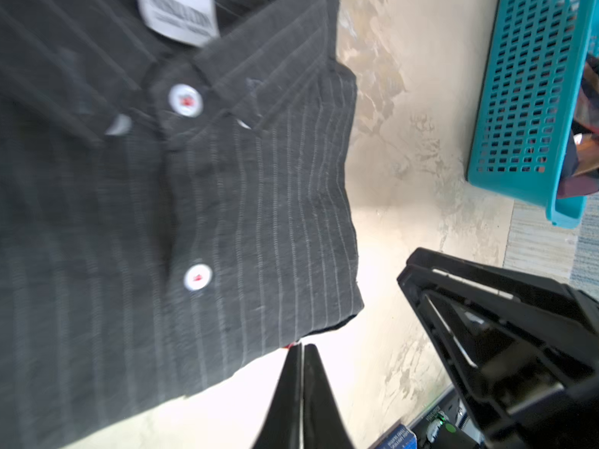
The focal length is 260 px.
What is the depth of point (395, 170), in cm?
27.6
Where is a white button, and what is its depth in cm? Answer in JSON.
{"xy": [186, 102], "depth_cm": 10.6}
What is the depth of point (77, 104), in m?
0.088
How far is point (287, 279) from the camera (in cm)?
15.2
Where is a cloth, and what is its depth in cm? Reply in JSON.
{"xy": [87, 214], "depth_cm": 9.8}
